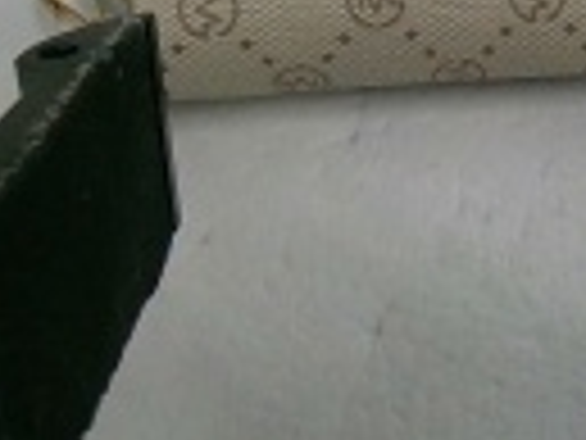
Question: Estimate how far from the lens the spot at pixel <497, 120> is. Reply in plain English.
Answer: I'd say 0.155 m.

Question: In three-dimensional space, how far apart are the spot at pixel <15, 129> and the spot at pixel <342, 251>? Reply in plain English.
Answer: Looks like 0.068 m.

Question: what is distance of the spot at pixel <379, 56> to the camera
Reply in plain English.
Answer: I'd say 0.147 m.

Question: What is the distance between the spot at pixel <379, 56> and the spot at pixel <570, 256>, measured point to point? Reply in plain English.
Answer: I'd say 0.041 m.

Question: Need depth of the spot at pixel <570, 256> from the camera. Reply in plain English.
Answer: Approximately 0.141 m.

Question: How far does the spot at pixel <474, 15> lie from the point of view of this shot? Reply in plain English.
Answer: Roughly 0.143 m.

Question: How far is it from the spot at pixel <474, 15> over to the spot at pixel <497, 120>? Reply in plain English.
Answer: About 0.019 m, straight-line.

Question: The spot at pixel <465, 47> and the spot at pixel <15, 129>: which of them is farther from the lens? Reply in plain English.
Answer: the spot at pixel <465, 47>

